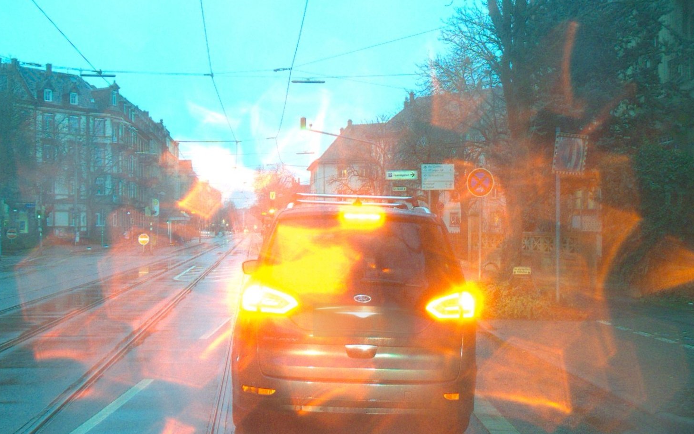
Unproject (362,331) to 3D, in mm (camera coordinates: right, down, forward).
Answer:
(106, 737, 5140)

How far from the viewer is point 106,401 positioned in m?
6.84

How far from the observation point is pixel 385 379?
508cm

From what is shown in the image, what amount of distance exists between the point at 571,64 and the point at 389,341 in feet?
57.0

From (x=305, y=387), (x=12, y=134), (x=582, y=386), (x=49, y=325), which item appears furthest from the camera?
(x=12, y=134)

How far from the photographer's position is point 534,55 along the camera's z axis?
711 inches

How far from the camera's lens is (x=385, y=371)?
5.07 meters

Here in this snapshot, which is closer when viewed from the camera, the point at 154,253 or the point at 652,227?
the point at 652,227

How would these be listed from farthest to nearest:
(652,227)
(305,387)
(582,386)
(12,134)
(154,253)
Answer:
(12,134) > (154,253) > (652,227) > (582,386) > (305,387)

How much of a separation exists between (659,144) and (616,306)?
6906mm

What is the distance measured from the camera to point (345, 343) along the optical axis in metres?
5.13

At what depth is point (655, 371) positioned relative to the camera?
29.5 feet

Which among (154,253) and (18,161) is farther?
(18,161)

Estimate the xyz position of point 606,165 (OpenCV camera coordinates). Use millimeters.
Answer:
(5721, -1087, 17110)

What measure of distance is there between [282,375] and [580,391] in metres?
4.10

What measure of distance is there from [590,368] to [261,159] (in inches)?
1546

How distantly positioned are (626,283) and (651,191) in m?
2.12

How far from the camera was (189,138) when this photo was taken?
4676 centimetres

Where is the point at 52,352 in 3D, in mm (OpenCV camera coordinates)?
(-3707, 1628, 9533)

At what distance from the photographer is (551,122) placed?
1984cm

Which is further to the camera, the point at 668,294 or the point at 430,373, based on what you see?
the point at 668,294

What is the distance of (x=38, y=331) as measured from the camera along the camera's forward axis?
11725 millimetres

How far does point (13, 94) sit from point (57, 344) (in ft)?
164
